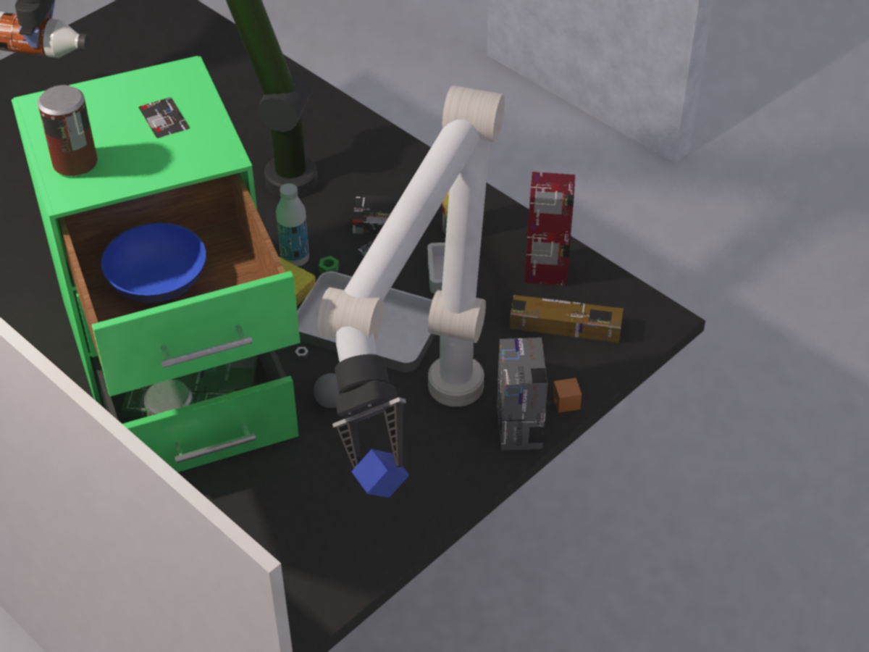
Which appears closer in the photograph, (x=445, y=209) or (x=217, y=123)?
(x=217, y=123)

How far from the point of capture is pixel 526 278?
104.96 inches

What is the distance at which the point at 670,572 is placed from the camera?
3335mm

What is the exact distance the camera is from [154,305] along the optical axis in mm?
2217

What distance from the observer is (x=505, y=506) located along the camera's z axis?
345.9 centimetres

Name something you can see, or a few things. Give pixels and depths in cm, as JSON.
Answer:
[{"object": "cube", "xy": [567, 395], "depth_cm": 244.6}, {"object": "card", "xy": [164, 117], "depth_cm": 228.9}]

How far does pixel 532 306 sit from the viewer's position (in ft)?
8.480

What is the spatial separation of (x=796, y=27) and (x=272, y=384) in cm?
297.3

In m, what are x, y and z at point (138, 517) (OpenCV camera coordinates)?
(-0.432, 0.280, 2.199)

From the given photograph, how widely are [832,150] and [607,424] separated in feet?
4.106

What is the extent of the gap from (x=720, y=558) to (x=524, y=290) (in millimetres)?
1027

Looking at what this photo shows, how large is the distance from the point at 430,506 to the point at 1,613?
1.359 meters

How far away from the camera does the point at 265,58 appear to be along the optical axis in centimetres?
262.4

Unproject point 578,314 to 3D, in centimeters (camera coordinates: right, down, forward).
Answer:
(24.5, -1.9, 257.0)

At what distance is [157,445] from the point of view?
2.312 metres

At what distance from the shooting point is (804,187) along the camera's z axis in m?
4.217

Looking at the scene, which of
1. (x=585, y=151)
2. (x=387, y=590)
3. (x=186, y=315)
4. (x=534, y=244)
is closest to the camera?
(x=186, y=315)

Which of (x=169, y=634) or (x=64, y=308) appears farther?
(x=64, y=308)
